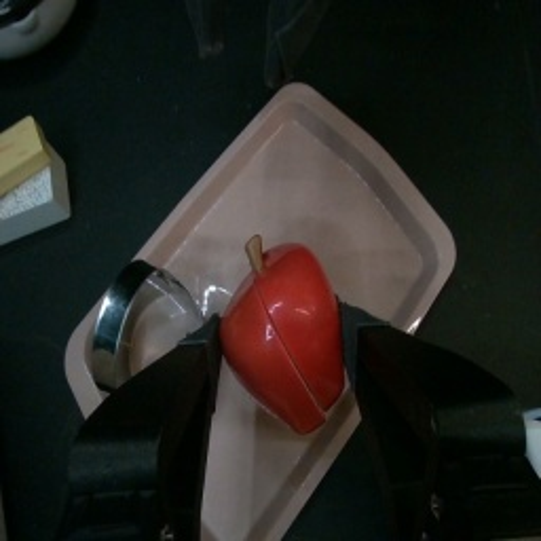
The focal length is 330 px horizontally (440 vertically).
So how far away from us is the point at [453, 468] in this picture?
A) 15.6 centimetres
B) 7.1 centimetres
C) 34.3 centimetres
B
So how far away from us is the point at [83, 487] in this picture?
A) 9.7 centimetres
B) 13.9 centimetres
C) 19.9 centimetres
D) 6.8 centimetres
D
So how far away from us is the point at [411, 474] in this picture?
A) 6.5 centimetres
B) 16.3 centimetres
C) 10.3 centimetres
C
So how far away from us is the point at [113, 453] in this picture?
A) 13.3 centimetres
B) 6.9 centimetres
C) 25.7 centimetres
B
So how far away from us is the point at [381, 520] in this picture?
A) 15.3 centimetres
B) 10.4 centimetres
A
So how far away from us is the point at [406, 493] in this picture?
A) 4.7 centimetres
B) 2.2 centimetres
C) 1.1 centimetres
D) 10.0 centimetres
D
